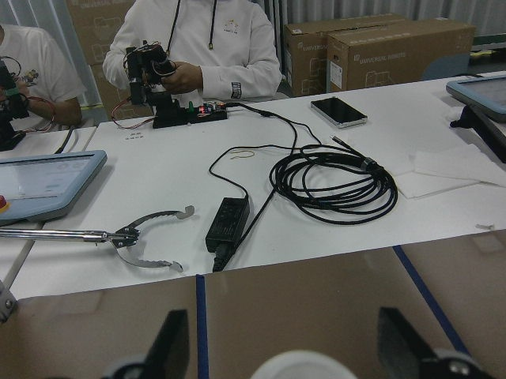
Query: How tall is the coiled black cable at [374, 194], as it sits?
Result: about 1.8 cm
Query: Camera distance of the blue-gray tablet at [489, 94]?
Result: about 87.4 cm
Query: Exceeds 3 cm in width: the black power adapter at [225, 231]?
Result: yes
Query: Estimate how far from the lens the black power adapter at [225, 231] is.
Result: about 56.0 cm
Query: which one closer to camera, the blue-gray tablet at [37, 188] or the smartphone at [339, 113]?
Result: the blue-gray tablet
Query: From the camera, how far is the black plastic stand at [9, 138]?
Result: about 95.2 cm
